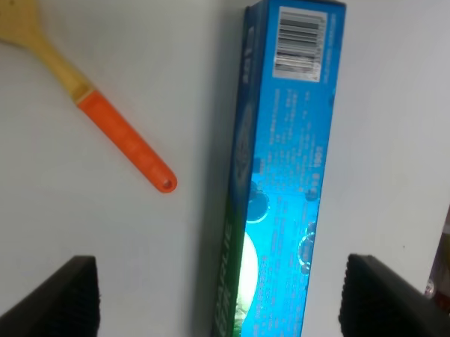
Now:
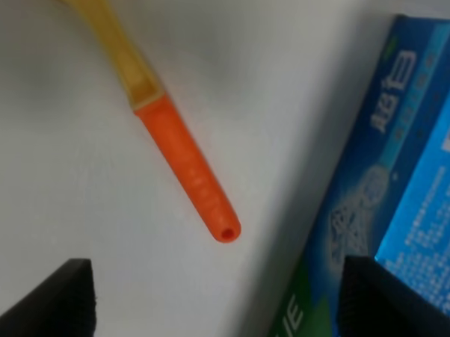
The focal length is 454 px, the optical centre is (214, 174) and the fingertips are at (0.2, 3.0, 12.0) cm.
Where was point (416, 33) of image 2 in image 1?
[252, 13]
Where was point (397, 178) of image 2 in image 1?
[255, 105]
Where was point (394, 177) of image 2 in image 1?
[254, 106]
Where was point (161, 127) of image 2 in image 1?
[98, 114]
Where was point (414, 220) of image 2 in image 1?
[270, 127]
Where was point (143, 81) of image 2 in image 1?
[79, 85]
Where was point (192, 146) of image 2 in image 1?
[124, 124]
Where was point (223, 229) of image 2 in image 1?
[163, 182]
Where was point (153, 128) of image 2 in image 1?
[93, 115]
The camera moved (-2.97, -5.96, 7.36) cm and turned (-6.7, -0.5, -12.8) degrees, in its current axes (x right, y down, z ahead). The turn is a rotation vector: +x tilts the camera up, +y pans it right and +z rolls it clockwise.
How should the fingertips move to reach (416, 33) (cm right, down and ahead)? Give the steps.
Same point in image 1: (252, 13)
Lens distortion: small
With the camera's turn undone = (252, 13) rotated by (6.7, 0.5, 12.8) degrees = (301, -36)
Parallax in x = 301 - 416 = -115 px
Pixels from centre = 301 - 214 = 87 px
Depth = (focal length * move right - pixels from centre * move ahead) / parallax = (454 * (-2.97) - 87 * 7.36) / (-115) = (-1348.38 - 640.32) / (-115) = -1988.7 / (-115) = 17.3 cm
Right of the camera = (x - centre x) * depth / focal length = (416 - 214) * 17.3 / 454 = 7.7 cm
Down from the camera = (y - centre y) * depth / focal length = (33 - 174) * 17.3 / 454 = -5.4 cm
Offset = (right, down, depth) - fingertips = (7.7, -5.4, 17.3) - (0.2, 3.0, 12.0) = (7.5, -8.4, 5.3) cm
Is that point where the fingertips would close? no
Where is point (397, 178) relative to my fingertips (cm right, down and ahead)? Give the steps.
Same point in image 1: (255, 105)
Lens distortion: small
With the camera's turn undone = (255, 105) rotated by (6.7, 0.5, 12.8) degrees = (281, 61)
Parallax in y = 61 - 178 = -117 px
Pixels from centre = 61 - 174 = -113 px
Depth = (focal length * move down - pixels from centre * move ahead) / parallax = (454 * (-5.96) - (-113) * 7.36) / (-117) = (-2705.84 - (-831.68)) / (-117) = -1874.16 / (-117) = 16.0 cm
Right of the camera = (x - centre x) * depth / focal length = (397 - 214) * 16.0 / 454 = 6.4 cm
Down from the camera = (y - centre y) * depth / focal length = (178 - 174) * 16.0 / 454 = 0.1 cm
Offset = (right, down, depth) - fingertips = (6.4, 0.1, 16.0) - (0.2, 3.0, 12.0) = (6.2, -2.9, 4.0) cm
Is that point where the fingertips would close? no
